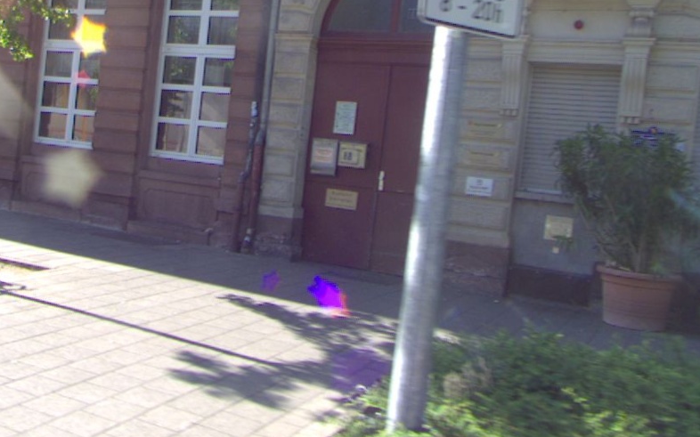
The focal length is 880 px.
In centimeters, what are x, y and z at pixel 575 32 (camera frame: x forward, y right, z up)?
(1061, 248, 204)

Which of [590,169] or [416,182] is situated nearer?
[590,169]

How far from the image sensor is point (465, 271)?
11.0 meters

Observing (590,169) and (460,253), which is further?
(460,253)

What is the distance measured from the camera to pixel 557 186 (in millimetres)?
10831

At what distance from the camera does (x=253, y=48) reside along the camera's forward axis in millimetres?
12025

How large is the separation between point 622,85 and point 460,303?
2994 mm

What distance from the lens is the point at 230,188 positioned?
40.0ft

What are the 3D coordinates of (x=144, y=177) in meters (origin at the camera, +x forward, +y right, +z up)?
(12.76, -3.04, 0.58)

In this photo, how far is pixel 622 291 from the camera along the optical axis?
9635 millimetres

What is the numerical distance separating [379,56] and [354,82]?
1.52 feet

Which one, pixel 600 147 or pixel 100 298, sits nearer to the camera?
pixel 100 298

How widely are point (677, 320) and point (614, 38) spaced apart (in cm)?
302

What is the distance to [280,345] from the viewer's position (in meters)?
6.92

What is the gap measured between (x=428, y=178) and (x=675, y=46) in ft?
10.0

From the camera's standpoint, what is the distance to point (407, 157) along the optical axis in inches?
457

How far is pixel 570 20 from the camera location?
34.9 feet

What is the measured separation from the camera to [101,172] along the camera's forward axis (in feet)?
42.5

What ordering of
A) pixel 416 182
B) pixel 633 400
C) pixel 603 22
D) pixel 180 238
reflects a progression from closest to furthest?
pixel 633 400
pixel 603 22
pixel 416 182
pixel 180 238

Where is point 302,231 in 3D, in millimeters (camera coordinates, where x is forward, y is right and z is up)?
(12104, -674, -176)

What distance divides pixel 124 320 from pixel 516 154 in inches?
219

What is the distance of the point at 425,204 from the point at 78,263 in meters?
4.48

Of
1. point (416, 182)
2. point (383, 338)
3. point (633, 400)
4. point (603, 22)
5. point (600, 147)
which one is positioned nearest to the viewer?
point (633, 400)
